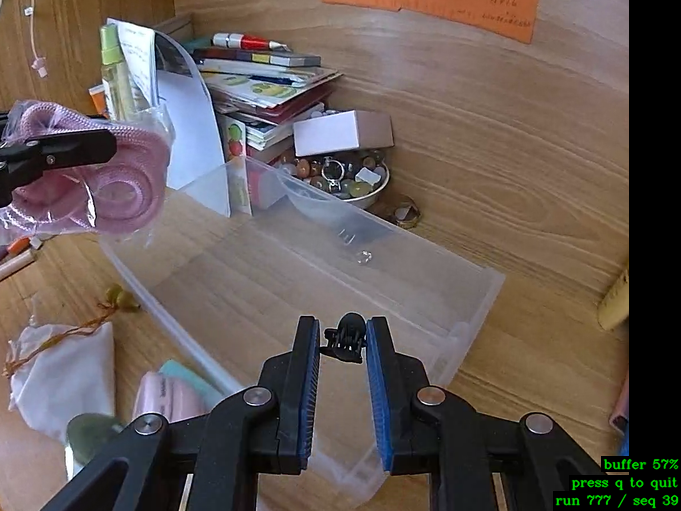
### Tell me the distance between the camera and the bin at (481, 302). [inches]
7.7 inches or so.

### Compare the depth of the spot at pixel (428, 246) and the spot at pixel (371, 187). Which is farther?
That would be the spot at pixel (371, 187).

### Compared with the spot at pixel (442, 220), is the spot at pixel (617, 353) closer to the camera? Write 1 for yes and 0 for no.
1

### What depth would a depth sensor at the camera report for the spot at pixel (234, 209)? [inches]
I'd estimate 13.7 inches.

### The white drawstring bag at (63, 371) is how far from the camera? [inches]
Roughly 8.0 inches from the viewpoint.

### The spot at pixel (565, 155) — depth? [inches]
Maybe 9.1 inches.

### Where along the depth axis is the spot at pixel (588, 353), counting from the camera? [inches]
Its depth is about 9.2 inches.

